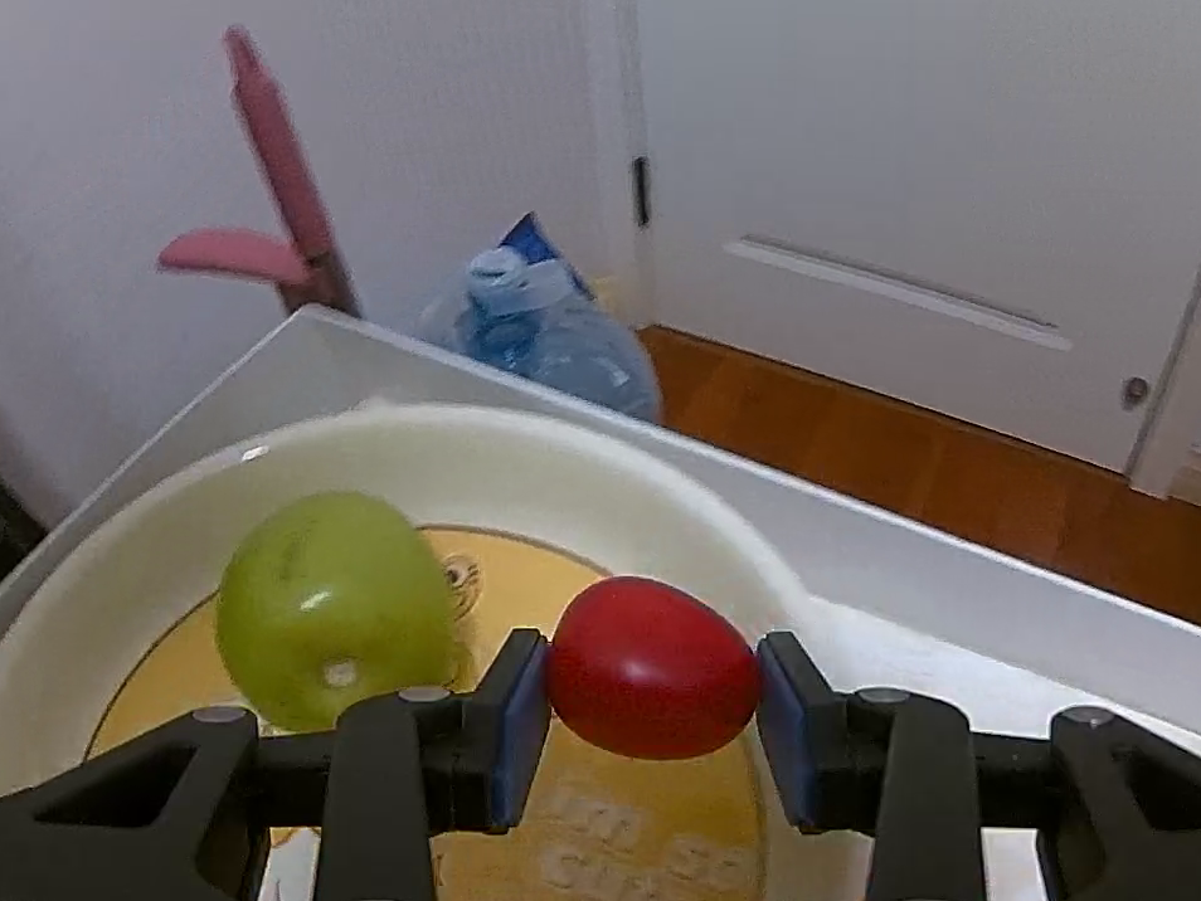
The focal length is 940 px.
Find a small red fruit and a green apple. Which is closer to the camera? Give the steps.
Small red fruit: pixel (650, 677), depth ~ 12.5 cm
Green apple: pixel (335, 598), depth ~ 17.8 cm
Depths: 12.5 < 17.8
Answer: small red fruit
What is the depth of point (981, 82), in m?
0.961
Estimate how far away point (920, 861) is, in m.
0.066
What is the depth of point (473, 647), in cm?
22.1
